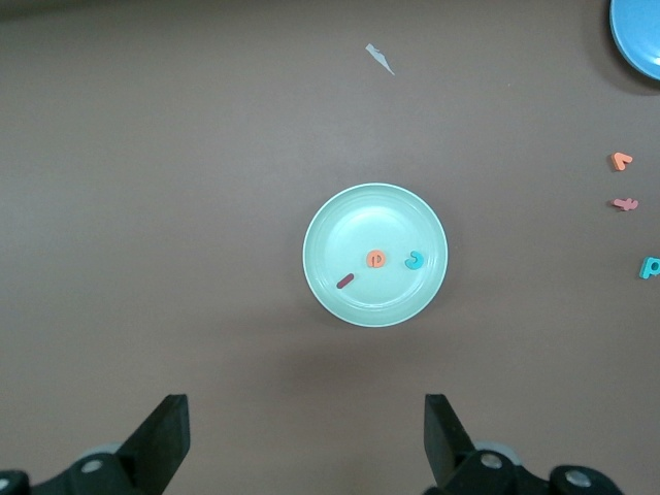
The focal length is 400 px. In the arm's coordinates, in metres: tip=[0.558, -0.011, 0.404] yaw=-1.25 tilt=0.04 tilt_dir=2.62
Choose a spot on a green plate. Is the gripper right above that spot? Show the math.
Green plate: at (384, 219)
Where the gripper would land: (334, 263)
Offset right in the picture ≈ 0.069 m
Offset up in the picture ≈ 0.061 m
Picture right, in the arm's axes = (cos(yaw), sin(yaw)) = (cos(-1.25), sin(-1.25)) = (0.315, -0.949)
Picture up, in the arm's axes = (-sin(yaw), cos(yaw)) = (0.949, 0.315)
Move = offset right × picture right + offset up × picture up = 0.069 × (0.315, -0.949) + 0.061 × (0.949, 0.315) = (0.080, -0.046) m
New position = tip + move = (0.558, -0.011) + (0.080, -0.046) = (0.638, -0.057) m
Length of the move = √(0.080² + (-0.046)²) = 0.092 m
Lined up (within 0.02 m)? 0.092 ≥ 0.02, so no
